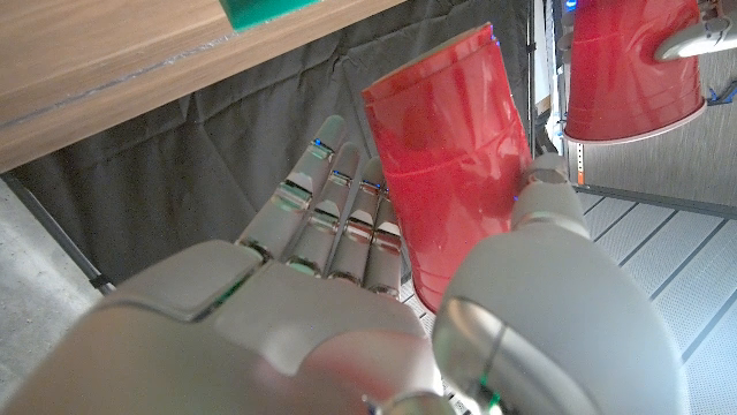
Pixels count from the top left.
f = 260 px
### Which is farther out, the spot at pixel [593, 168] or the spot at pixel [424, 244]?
Seen from the camera, of the spot at pixel [593, 168] and the spot at pixel [424, 244] the further one is the spot at pixel [593, 168].

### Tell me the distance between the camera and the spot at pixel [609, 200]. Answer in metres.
From where the picture was taken, the spot at pixel [609, 200] is about 1.962m away.

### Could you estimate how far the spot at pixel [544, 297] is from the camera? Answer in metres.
From the look of it, the spot at pixel [544, 297] is 0.056m from the camera.

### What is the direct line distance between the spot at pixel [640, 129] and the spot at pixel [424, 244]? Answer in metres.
The actual distance between the spot at pixel [640, 129] and the spot at pixel [424, 244] is close to 0.257m.

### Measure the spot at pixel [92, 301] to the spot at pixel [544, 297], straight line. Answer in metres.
Straight-line distance, the spot at pixel [92, 301] to the spot at pixel [544, 297]: 0.945m.

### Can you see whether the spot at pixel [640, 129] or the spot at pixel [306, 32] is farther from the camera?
Of the spot at pixel [640, 129] and the spot at pixel [306, 32], the one sitting further away is the spot at pixel [306, 32].

